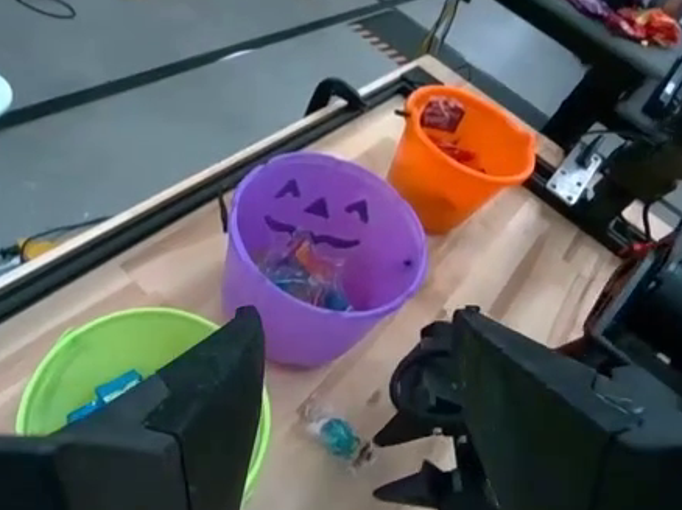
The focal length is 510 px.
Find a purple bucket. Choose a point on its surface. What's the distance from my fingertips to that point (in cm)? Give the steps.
Where the fingertips would meet: pixel (361, 331), depth ≈ 11.0 cm
Purple bucket: pixel (312, 192), depth ≈ 50.5 cm
Ahead = object depth − fingertip depth = 50.5 − 11.0 = 39.5 cm
Right of the fingertips ≈ -1.2 cm
Down from the fingertips ≈ -7.0 cm
Straight-line distance = √(ahead² + right² + down²) = √(39.5² + (-1.2)² + (-7.0)²) = 40.1 cm
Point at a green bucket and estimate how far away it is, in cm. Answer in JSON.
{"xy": [134, 339], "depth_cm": 36.2}
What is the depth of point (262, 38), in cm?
244.8
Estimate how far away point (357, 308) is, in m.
0.517
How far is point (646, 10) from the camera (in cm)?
101.0
